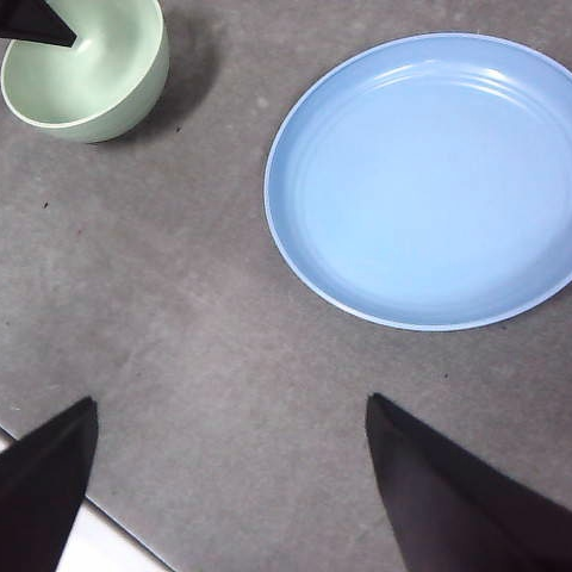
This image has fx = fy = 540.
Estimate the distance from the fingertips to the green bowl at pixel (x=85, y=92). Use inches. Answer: 15.1 in.
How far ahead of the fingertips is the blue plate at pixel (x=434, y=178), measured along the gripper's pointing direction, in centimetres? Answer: 24.3 cm.
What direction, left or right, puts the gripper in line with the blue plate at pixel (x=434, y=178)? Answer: Right.
